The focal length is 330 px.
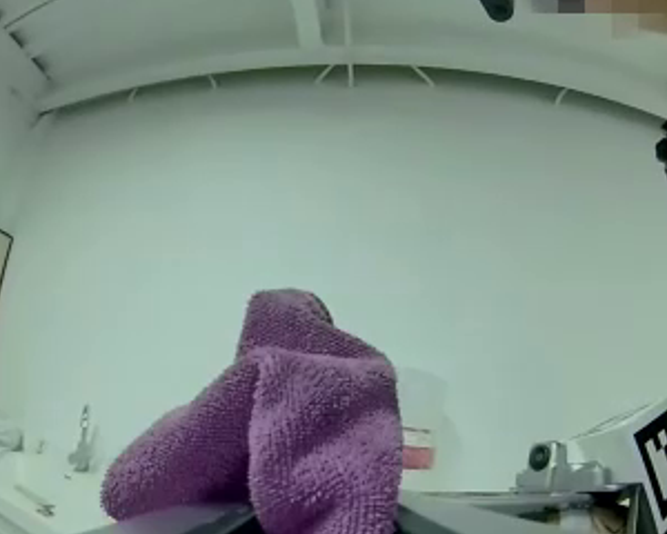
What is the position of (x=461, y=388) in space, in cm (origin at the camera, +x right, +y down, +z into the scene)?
(42.4, 38.6, 101.5)

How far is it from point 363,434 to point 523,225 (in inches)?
54.69

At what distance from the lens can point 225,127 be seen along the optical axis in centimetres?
160.2

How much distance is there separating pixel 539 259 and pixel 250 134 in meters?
1.357

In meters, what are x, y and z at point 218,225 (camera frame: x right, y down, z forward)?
(-0.470, -0.179, 1.359)

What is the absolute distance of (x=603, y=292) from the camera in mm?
1106

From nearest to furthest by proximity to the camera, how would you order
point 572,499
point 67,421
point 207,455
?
point 207,455 → point 572,499 → point 67,421

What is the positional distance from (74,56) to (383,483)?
272.7cm

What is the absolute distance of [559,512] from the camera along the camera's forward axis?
0.138m

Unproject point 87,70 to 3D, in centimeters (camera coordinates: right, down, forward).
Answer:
(-155.7, -135.6, 179.3)

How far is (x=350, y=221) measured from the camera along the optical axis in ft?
4.287

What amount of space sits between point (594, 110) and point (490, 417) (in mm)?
1667

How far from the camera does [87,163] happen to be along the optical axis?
165.7cm

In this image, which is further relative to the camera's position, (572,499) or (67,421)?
(67,421)

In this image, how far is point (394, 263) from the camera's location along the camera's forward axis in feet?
3.998

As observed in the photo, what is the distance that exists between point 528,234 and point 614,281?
1.313 feet

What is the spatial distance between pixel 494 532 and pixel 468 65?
1.815 metres

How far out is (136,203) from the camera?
1.470 m

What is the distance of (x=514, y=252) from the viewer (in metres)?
1.199

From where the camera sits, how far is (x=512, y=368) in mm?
1027

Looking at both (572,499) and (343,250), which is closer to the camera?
(572,499)

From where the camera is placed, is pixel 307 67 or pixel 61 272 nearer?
pixel 61 272

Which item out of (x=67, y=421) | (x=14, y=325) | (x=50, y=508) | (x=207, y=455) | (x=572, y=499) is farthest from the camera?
(x=14, y=325)
